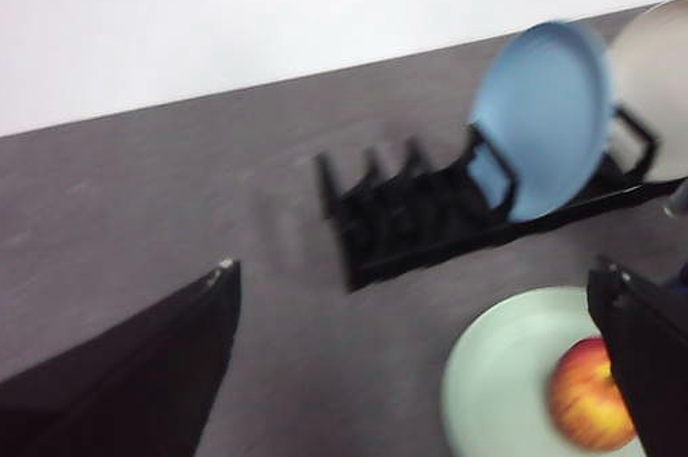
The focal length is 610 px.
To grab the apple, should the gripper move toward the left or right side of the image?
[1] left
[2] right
[2]
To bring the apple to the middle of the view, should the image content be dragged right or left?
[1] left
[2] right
[1]
